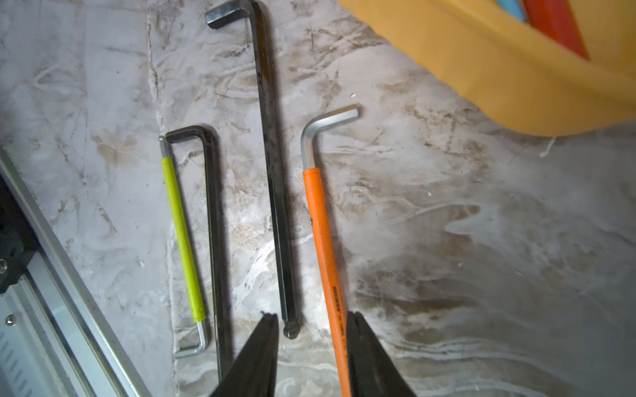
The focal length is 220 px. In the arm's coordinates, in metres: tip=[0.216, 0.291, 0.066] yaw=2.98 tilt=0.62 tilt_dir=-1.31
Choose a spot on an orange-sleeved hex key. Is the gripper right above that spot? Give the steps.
Orange-sleeved hex key: at (345, 114)
Going straight down, the gripper lands at: (334, 294)
Error right in the image ≈ 0.008 m
Error up in the image ≈ 0.104 m
Image right, in the arm's axes = (cos(yaw), sin(yaw)) = (cos(2.98), sin(2.98)) = (-0.987, 0.161)
Image up, in the arm's axes = (-sin(yaw), cos(yaw)) = (-0.161, -0.987)
Move = error right × image right + error up × image up = 0.008 × (-0.987, 0.161) + 0.104 × (-0.161, -0.987) = (-0.025, -0.101) m
Target = tip + move = (0.216, 0.291) + (-0.025, -0.101) = (0.191, 0.190) m
Length of the move = √((-0.025)² + (-0.101)²) = 0.104 m
Lined up (within 0.02 m)? 0.104 ≥ 0.02, so no
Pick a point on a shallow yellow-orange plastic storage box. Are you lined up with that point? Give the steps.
Shallow yellow-orange plastic storage box: at (546, 93)
Going straight down, the gripper lands at: (334, 294)
Error right in the image ≈ 0.087 m
Error up in the image ≈ 0.085 m
Image right, in the arm's axes = (cos(yaw), sin(yaw)) = (cos(2.98), sin(2.98)) = (-0.987, 0.161)
Image up, in the arm's axes = (-sin(yaw), cos(yaw)) = (-0.161, -0.987)
Move = error right × image right + error up × image up = 0.087 × (-0.987, 0.161) + 0.085 × (-0.161, -0.987) = (-0.100, -0.070) m
Target = tip + move = (0.216, 0.291) + (-0.100, -0.070) = (0.116, 0.221) m
Length of the move = √((-0.100)² + (-0.070)²) = 0.122 m
Lined up (within 0.02 m)? 0.122 ≥ 0.02, so no
